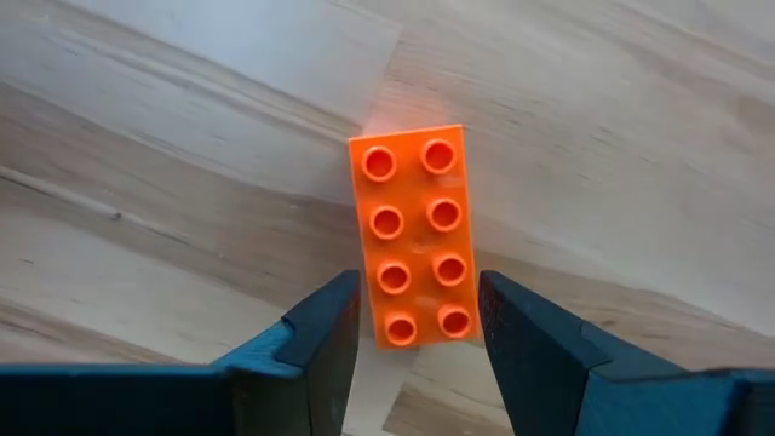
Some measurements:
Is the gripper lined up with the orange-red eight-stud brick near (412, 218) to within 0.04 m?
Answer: Yes.
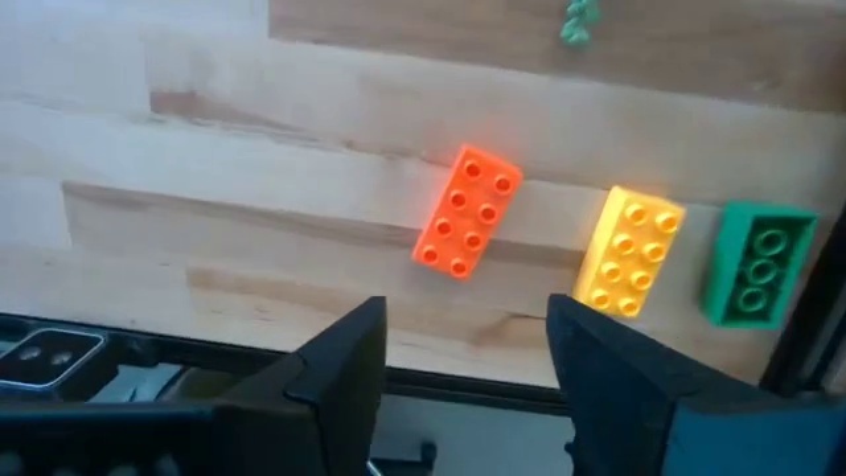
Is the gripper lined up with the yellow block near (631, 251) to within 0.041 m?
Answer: No.
